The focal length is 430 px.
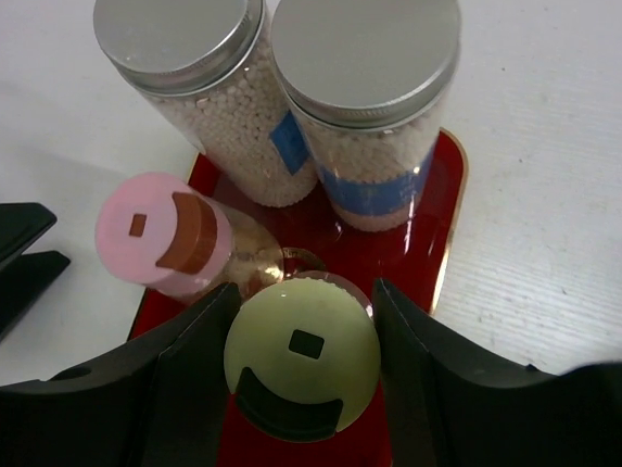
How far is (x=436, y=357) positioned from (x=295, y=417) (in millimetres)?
51

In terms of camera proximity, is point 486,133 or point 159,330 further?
point 486,133

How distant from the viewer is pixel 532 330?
238 millimetres

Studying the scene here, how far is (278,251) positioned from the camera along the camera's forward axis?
0.261 m

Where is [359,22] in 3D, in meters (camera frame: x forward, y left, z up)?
(0.128, -0.015, 0.064)

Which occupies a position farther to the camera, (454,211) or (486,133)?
(486,133)

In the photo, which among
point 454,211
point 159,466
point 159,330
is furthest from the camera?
point 454,211

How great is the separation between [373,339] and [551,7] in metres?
0.285

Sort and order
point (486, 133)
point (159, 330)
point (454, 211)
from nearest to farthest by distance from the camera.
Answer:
point (159, 330), point (454, 211), point (486, 133)

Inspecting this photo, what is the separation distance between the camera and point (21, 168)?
32.6 cm

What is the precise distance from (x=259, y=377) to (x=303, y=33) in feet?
0.334

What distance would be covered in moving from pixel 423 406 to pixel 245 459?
0.679 ft

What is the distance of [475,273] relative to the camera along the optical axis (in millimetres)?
250

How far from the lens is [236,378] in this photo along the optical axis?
11.7cm

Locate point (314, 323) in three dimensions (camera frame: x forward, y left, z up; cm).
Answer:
(11.5, -0.1, -2.4)

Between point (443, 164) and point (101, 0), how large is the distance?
0.193m

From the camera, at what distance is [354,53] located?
126 mm

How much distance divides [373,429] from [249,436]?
0.073 meters

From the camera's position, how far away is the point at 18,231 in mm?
207

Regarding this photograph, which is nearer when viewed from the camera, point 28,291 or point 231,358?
point 231,358

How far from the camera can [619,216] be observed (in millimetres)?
244

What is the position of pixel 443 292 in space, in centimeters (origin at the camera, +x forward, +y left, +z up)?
(25.1, -7.8, -3.5)

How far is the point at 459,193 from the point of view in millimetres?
246
